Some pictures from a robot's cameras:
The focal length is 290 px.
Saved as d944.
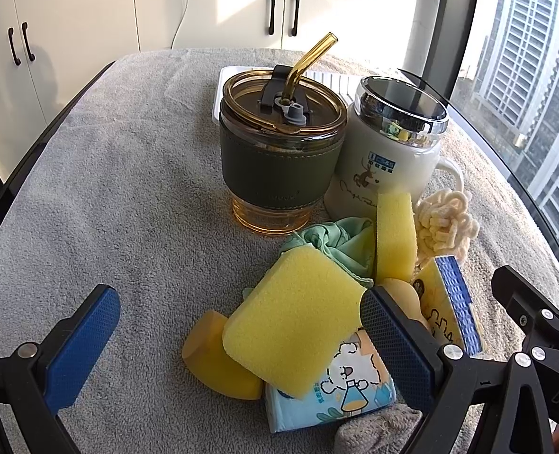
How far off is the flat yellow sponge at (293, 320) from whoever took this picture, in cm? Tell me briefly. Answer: About 12.5cm from the camera.
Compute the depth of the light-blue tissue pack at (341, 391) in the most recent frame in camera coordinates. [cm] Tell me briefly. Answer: Maybe 13.8cm.
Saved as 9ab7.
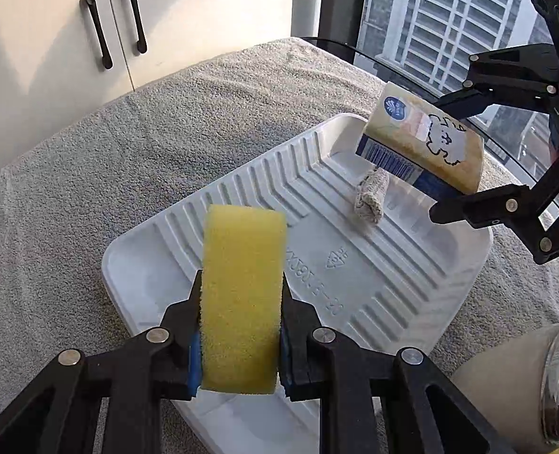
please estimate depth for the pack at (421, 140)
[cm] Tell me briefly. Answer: Roughly 14.6cm from the viewpoint.
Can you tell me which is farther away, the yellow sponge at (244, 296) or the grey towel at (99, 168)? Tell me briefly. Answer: The farther one is the grey towel.
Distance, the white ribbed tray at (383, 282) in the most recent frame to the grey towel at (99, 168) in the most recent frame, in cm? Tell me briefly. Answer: Somewhere around 27.7cm.
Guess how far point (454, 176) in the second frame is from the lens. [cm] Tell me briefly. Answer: Around 14.1cm.
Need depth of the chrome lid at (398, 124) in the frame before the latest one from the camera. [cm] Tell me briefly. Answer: Approximately 17.0cm.
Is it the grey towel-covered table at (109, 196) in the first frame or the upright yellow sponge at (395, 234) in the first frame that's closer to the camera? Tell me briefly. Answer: It's the upright yellow sponge.
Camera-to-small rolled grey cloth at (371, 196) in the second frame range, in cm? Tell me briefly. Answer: The depth is 23.0cm.
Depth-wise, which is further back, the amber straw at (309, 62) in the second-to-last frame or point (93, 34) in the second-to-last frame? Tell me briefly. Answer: Point (93, 34) in the second-to-last frame is further away.
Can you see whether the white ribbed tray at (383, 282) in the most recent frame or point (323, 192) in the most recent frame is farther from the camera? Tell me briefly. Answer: Point (323, 192) in the most recent frame is further away.
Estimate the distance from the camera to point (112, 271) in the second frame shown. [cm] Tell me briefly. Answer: Close to 16.2cm.
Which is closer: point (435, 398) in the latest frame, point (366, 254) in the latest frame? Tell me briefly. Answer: Going with point (435, 398) in the latest frame.
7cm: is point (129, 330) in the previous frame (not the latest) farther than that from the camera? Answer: yes
